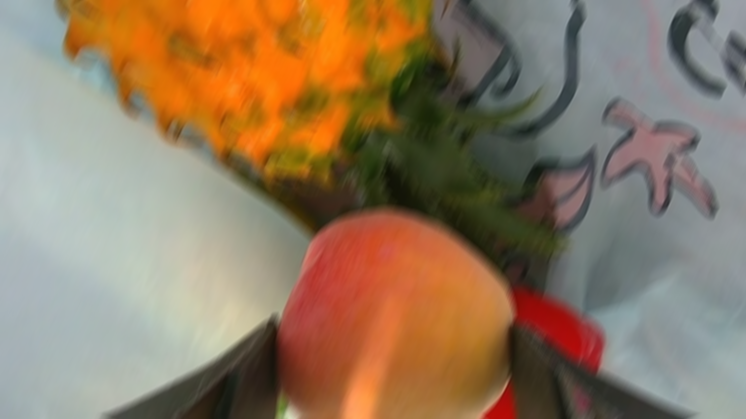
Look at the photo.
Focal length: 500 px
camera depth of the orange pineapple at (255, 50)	12.7 cm
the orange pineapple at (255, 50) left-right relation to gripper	Left
